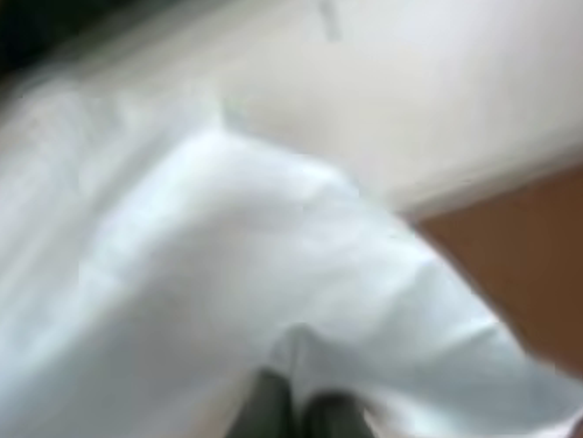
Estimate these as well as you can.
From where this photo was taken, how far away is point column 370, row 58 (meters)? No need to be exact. 0.60
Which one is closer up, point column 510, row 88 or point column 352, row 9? point column 352, row 9
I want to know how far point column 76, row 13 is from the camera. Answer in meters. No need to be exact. 0.72
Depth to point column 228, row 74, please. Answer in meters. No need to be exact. 0.61
